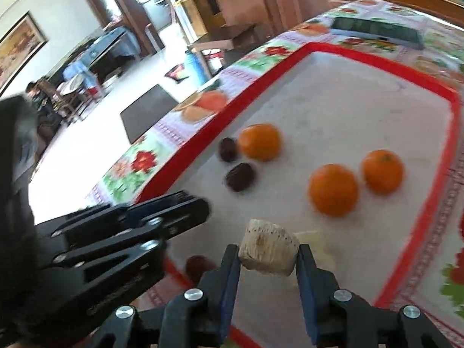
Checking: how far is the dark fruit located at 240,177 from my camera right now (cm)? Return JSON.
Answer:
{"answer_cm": 18.8}
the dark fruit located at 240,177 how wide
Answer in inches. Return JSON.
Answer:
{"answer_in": 1.0}
